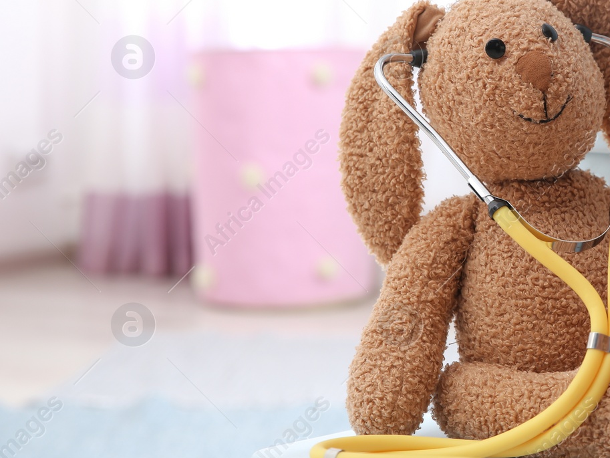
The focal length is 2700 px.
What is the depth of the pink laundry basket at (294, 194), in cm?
389.3
